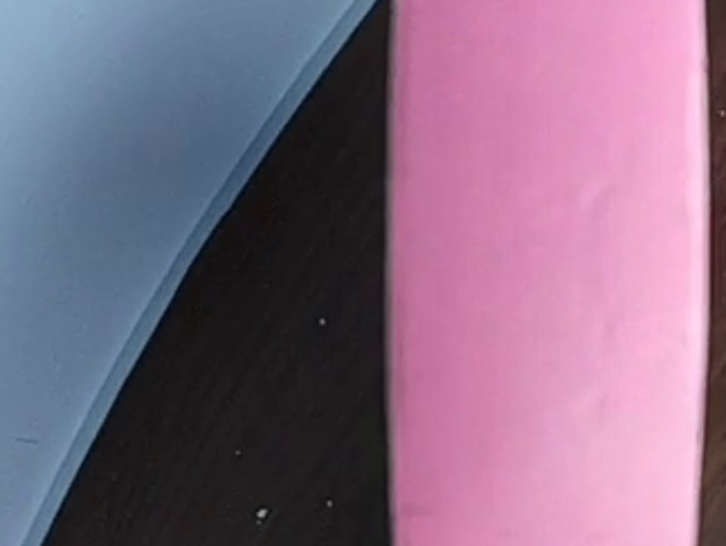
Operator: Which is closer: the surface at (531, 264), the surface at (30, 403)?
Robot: the surface at (531, 264)
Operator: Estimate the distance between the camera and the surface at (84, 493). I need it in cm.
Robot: approx. 59.2 cm
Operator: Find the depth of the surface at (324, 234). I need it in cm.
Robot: approx. 54.4 cm
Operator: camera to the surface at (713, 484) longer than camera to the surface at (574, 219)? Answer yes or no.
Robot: yes
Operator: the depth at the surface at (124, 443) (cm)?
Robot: approx. 58.2 cm
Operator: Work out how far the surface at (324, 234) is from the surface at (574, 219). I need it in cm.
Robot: approx. 49.2 cm
